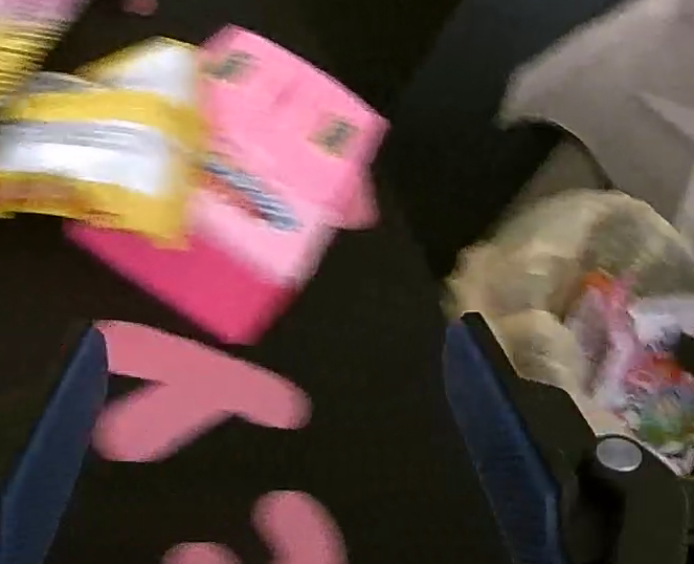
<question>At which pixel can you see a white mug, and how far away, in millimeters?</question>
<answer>Not in view</answer>
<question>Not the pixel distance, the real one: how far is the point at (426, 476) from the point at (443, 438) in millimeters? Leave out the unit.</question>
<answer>20</answer>
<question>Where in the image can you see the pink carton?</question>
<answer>(267, 188)</answer>
